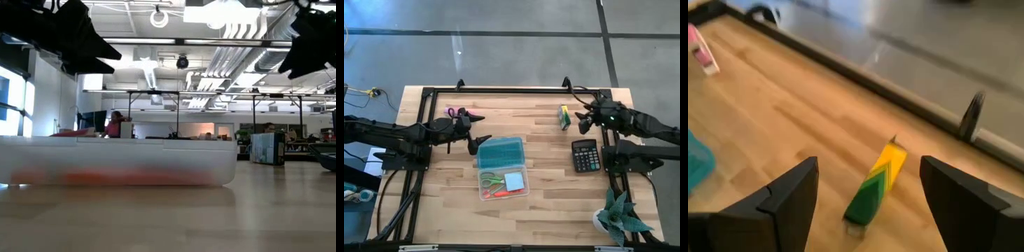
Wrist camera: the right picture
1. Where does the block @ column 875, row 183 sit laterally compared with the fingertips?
Approximately 2 centimetres to the right.
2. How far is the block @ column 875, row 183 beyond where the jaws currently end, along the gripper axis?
That'd be 12 centimetres.
